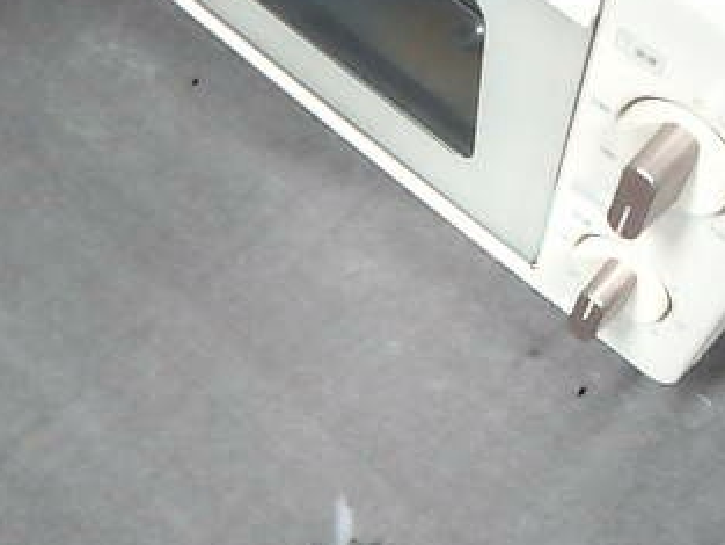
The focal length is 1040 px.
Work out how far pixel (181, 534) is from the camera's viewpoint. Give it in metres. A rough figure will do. 0.39 m
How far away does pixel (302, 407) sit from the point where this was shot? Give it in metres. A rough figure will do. 0.41 m
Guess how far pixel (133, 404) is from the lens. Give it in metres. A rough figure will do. 0.41 m
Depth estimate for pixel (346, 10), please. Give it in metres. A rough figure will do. 0.36 m
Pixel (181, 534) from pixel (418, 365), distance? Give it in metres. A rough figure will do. 0.11 m
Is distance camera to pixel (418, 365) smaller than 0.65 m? yes
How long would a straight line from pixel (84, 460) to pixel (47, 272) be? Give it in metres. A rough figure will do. 0.08 m
